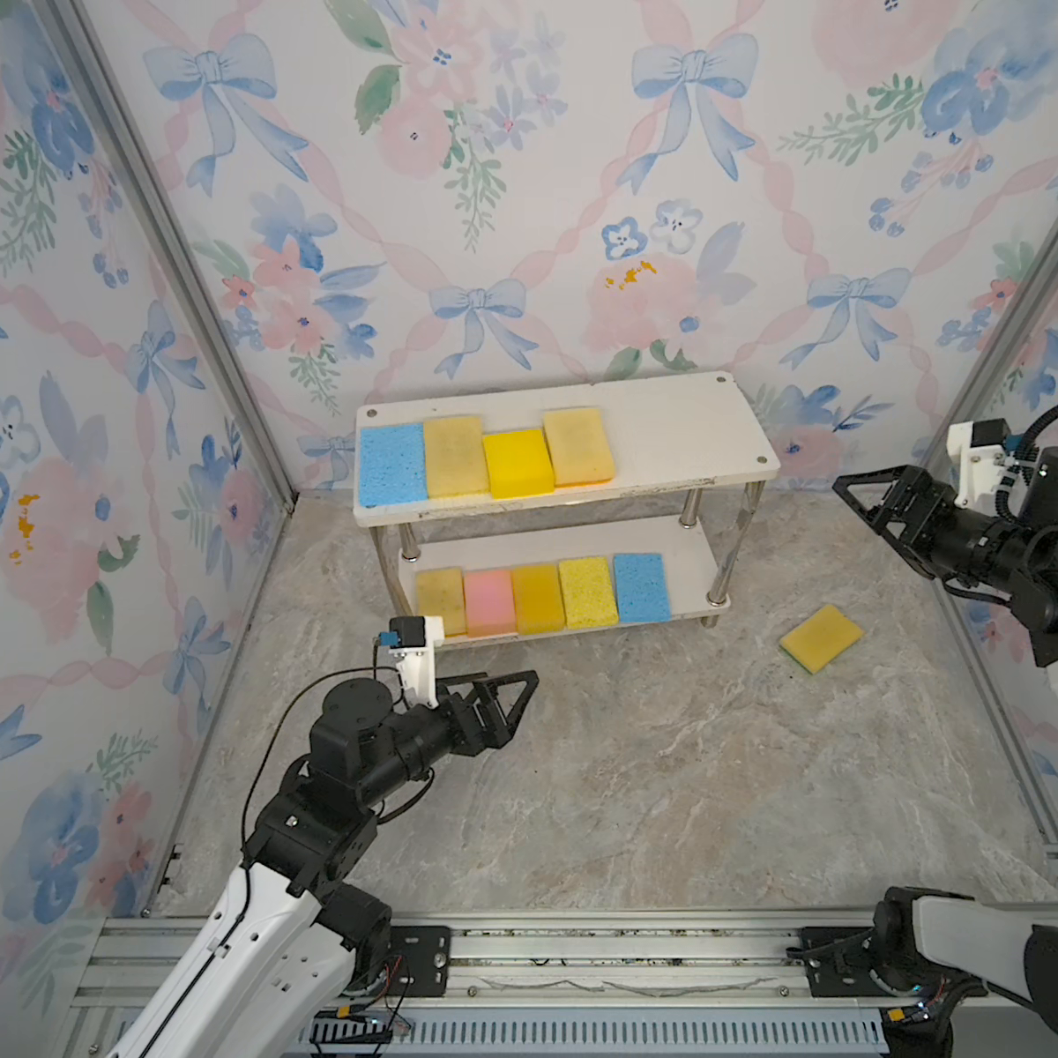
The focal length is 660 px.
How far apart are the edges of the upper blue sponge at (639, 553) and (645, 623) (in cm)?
12.1
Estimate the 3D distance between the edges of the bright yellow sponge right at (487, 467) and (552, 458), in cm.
7.4
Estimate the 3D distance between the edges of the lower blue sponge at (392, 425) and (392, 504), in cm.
11.8
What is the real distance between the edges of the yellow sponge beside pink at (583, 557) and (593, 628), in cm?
11.9
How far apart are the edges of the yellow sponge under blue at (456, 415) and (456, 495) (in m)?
0.12
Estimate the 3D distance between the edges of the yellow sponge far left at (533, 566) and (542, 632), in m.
0.11
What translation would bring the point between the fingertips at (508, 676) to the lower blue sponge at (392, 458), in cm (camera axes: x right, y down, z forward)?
-13.8, -24.7, 4.4
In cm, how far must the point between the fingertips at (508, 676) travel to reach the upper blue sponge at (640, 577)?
35.9
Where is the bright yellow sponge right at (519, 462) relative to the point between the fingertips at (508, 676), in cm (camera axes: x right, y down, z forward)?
1.1, -23.9, 2.6
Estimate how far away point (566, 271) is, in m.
0.94
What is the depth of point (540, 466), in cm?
74.7
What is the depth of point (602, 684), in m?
0.99
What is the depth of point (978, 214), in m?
0.88
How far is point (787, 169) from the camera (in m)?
0.84
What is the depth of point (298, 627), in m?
1.05
